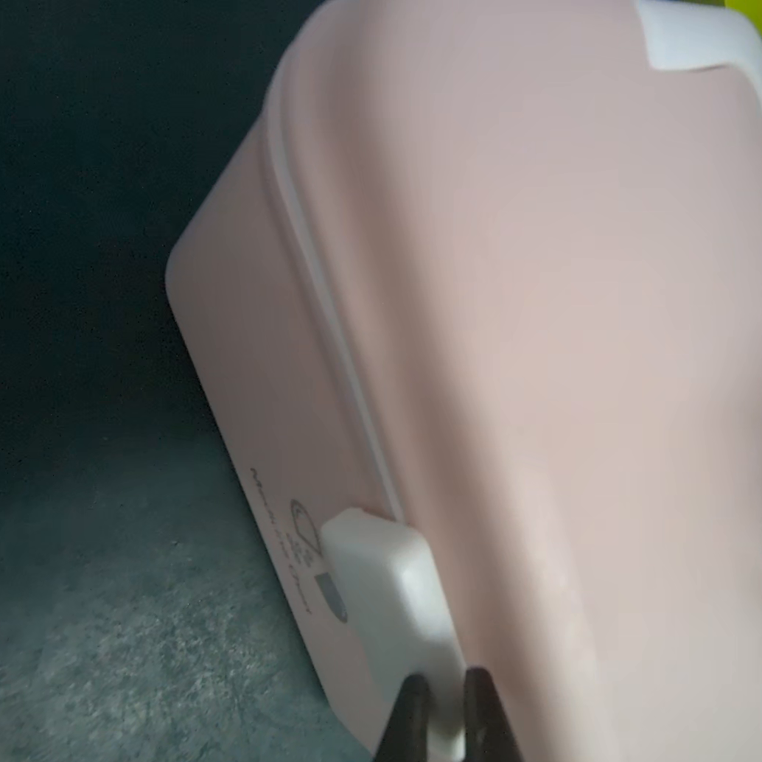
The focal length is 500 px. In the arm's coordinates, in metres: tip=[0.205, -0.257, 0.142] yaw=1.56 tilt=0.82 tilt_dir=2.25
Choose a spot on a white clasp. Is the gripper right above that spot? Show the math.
White clasp: at (389, 583)
Spot straight below the gripper: (393, 676)
Error right in the image ≈ -0.011 m
Error up in the image ≈ 0.024 m
Image right, in the arm's axes = (cos(yaw), sin(yaw)) = (cos(1.56), sin(1.56)) = (0.011, 1.000)
Image up, in the arm's axes = (-sin(yaw), cos(yaw)) = (-1.000, 0.011)
Move = error right × image right + error up × image up = -0.011 × (0.011, 1.000) + 0.024 × (-1.000, 0.011) = (-0.024, -0.011) m
Goal = tip + move = (0.205, -0.257) + (-0.024, -0.011) = (0.181, -0.268) m
Length of the move = √((-0.024)² + (-0.011)²) = 0.026 m
Lined up (within 0.02 m)? 0.026 ≥ 0.02, so no
